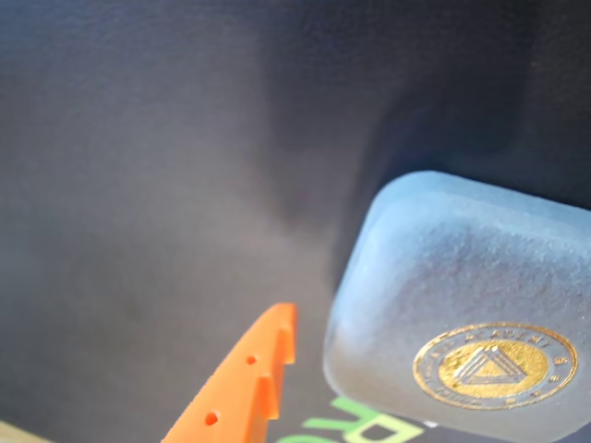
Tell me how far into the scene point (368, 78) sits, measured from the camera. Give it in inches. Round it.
3 inches

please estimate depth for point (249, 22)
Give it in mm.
79 millimeters

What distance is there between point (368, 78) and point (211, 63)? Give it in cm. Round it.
6 centimeters

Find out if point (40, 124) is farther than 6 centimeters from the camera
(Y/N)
Y

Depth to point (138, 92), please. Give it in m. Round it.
0.10 meters

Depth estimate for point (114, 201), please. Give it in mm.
129 millimeters

